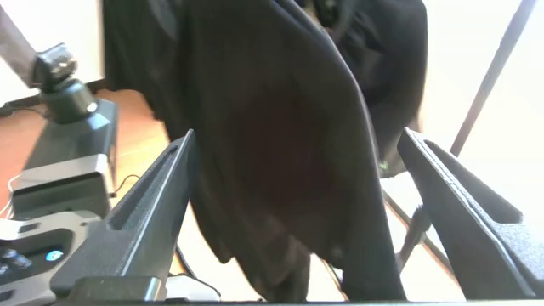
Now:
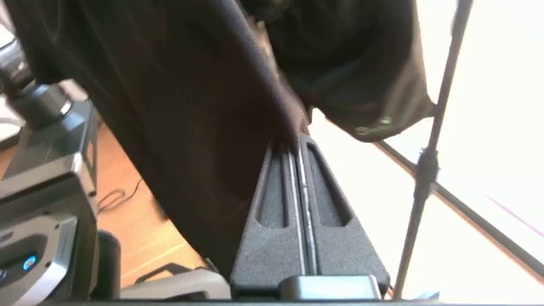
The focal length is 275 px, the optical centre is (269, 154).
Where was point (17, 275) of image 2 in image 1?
[43, 267]
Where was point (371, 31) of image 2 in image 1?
[386, 92]
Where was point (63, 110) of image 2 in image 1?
[89, 109]
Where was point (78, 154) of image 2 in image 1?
[104, 155]
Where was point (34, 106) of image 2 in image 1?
[66, 103]
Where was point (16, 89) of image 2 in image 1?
[53, 84]
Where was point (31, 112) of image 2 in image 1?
[61, 108]
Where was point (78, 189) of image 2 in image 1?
[102, 189]
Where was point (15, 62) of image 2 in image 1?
[59, 59]
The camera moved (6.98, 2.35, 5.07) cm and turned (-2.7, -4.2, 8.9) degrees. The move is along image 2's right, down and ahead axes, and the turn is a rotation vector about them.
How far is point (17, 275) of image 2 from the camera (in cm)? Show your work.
In image 1: (43, 267)
Lens distortion: small
Corrected for the turn = (43, 267) rotated by (2.7, 4.2, -8.9) degrees = (96, 276)
Shift in x = 96 - 17 = 79 px
Pixels from centre = 96 - 269 = -173 px
Depth = (focal length × move right - pixels from centre × move ahead) / shift = (275 × 6.98 - (-173) × 5.07) / 79 = (1919.5 - (-877.11)) / 79 = 2796.61 / 79 = 35.4 cm
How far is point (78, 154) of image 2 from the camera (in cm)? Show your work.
In image 1: (104, 155)
Lens distortion: small
Corrected for the turn = (104, 155) rotated by (2.7, 4.2, -8.9) degrees = (131, 165)
Shift in x = 131 - 78 = 53 px
Pixels from centre = 131 - 269 = -138 px
Depth = (focal length × move right - pixels from centre × move ahead) / shift = (275 × 6.98 - (-138) × 5.07) / 53 = (1919.5 - (-699.66)) / 53 = 2619.16 / 53 = 49.4 cm
